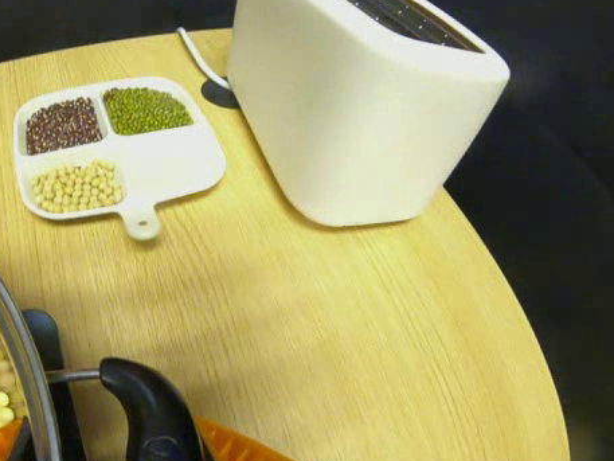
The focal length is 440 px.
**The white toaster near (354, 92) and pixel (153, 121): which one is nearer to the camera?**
The white toaster near (354, 92)

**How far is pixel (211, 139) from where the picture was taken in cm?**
32.5 centimetres

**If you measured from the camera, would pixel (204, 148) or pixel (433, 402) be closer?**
Pixel (433, 402)

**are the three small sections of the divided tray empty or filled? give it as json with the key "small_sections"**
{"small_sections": "filled"}

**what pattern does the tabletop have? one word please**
woodgrain

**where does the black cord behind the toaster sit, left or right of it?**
the cord is actually white, and it's on the left side of the toaster.

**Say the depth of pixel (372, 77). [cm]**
21.2 centimetres

